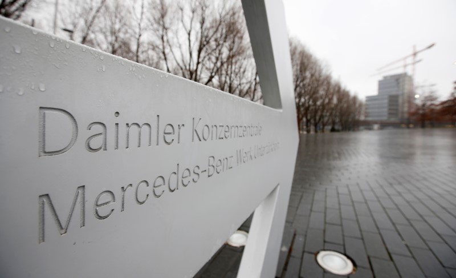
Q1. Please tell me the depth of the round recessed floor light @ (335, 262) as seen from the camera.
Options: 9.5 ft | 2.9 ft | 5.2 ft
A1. 5.2 ft

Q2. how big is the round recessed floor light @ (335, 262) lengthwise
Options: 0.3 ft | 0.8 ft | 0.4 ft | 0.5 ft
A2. 0.8 ft

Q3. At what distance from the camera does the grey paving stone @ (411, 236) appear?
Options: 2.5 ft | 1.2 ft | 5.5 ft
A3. 5.5 ft

